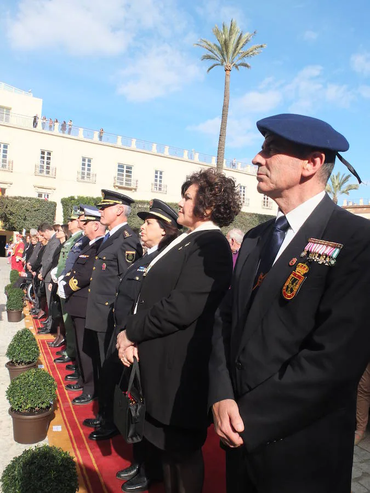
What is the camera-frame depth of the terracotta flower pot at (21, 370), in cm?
450.0
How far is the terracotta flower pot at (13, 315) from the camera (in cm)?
820.3
